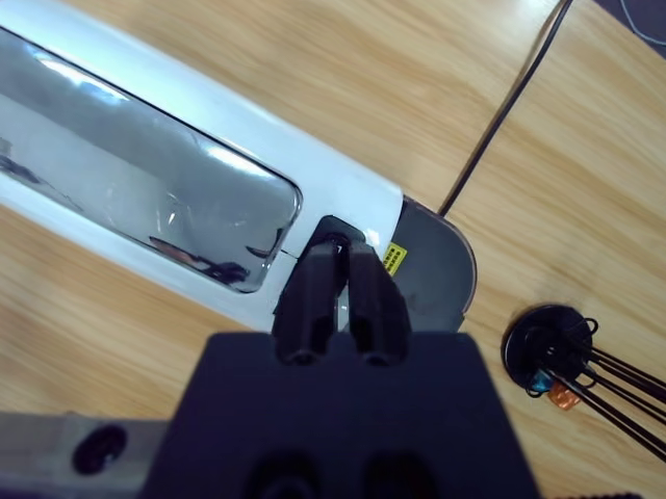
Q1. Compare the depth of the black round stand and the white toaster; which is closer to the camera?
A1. The white toaster

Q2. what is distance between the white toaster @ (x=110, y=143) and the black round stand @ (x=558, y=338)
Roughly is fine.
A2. About 0.44 m

